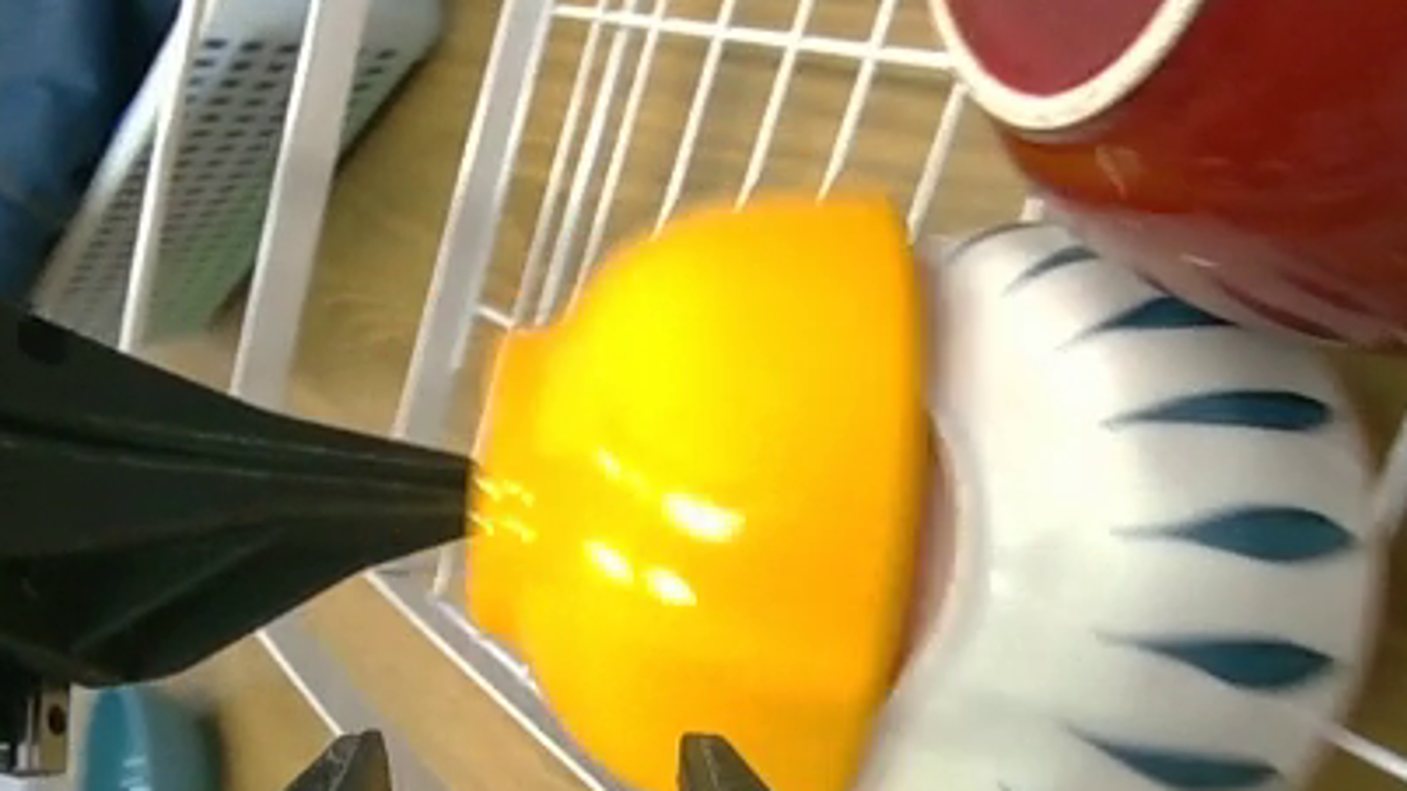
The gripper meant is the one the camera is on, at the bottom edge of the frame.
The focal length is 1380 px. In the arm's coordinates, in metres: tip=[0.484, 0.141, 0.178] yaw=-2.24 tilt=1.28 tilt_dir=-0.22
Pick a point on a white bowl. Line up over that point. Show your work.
White bowl: pixel (1132, 666)
Where the gripper would land: (971, 773)
Gap right in the image ~ 0.023 m
Gap up in the image ~ 0.012 m
Image right, in the arm's axes = (cos(yaw), sin(yaw)) = (cos(-2.24), sin(-2.24)) = (-0.620, -0.784)
Image up, in the arm's axes = (-sin(yaw), cos(yaw)) = (0.784, -0.620)
Move = gap right * image right + gap up * image up = 0.023 * (-0.620, -0.784) + 0.012 * (0.784, -0.620) = (-0.005, -0.025) m
Goal = tip + move = (0.484, 0.141) + (-0.005, -0.025) = (0.479, 0.116) m
Length of the move = sqrt((-0.005)**2 + (-0.025)**2) = 0.025 m
Lined up before the move (within 0.02 m)? 0.025 >= 0.02, so no
